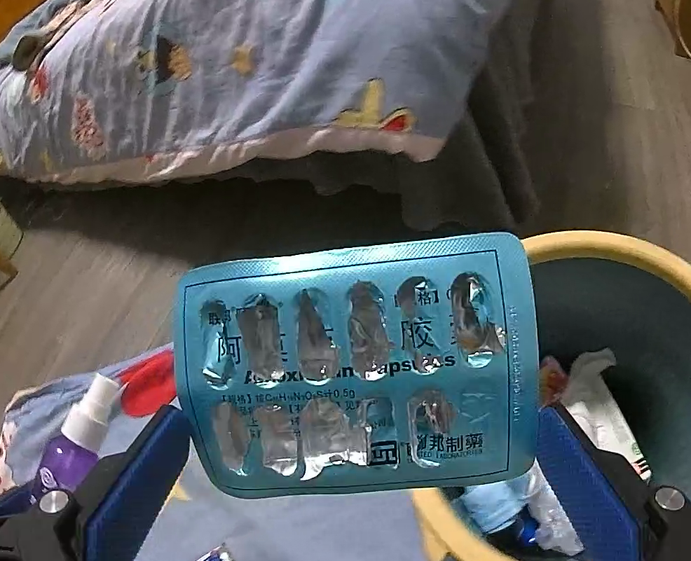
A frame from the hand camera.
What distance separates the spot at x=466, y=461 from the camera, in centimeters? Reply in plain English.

Seen from the camera, the spot at x=466, y=461 lies at a depth of 10.2 cm.

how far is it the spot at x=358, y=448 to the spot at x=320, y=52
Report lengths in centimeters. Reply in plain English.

Measured in 3D, the distance from the spot at x=358, y=448 to the spot at x=320, y=52 is 33.3 cm.

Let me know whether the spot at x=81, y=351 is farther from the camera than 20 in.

yes

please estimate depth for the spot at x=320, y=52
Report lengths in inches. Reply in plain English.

The spot at x=320, y=52 has a depth from the camera of 13.1 in.

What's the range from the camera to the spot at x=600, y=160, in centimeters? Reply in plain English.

The depth of the spot at x=600, y=160 is 68.0 cm.

